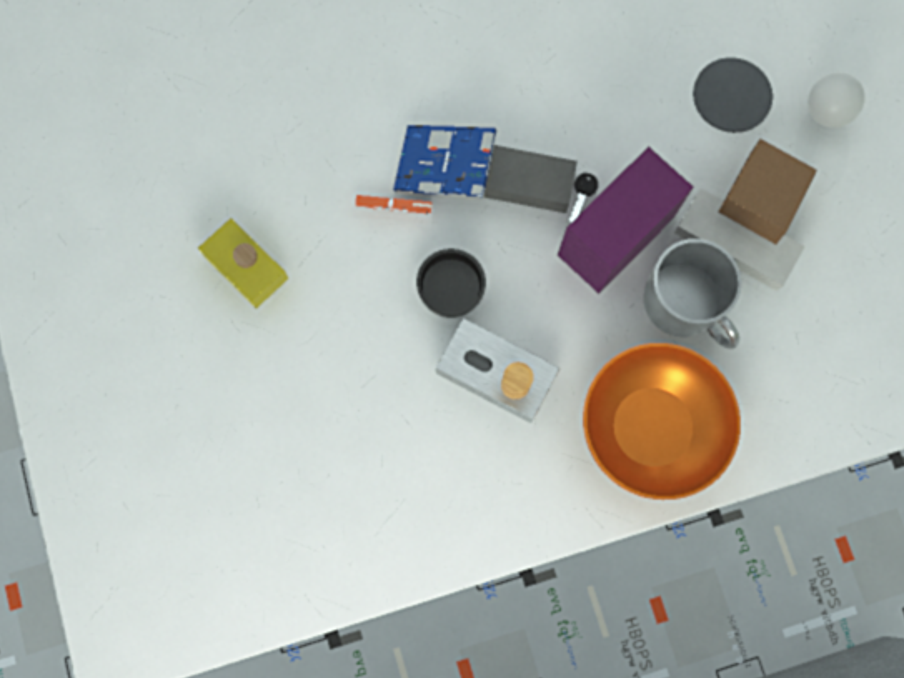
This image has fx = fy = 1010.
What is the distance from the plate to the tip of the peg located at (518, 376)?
Approx. 4 cm.
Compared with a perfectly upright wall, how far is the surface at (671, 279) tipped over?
Approx. 90°.
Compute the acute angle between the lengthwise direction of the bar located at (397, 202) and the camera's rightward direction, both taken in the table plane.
Approx. 5°.
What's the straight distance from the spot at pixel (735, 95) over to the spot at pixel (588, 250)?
Approx. 27 cm.
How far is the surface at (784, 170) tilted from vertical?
Approx. 74°.
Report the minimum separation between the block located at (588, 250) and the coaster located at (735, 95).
Approx. 11 cm.
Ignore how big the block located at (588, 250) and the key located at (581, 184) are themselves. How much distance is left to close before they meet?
Approx. 1 cm.
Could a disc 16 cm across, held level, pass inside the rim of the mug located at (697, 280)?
No.
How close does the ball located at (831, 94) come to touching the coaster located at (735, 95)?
Approx. 4 cm.
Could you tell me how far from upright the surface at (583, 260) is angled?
Approx. 0°.
